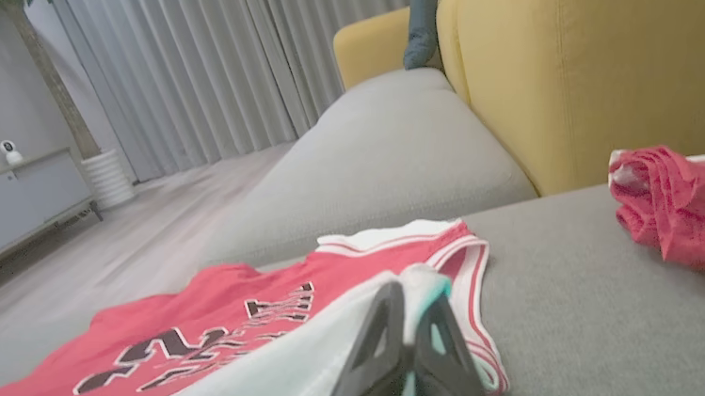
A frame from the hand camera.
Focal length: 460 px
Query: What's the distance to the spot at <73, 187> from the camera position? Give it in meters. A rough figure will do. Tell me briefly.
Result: The spot at <73, 187> sits 3.14 m from the camera.
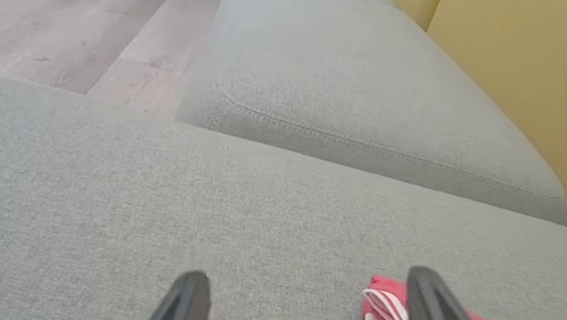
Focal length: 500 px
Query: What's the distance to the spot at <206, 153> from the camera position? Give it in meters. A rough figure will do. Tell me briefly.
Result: The spot at <206, 153> sits 0.40 m from the camera.
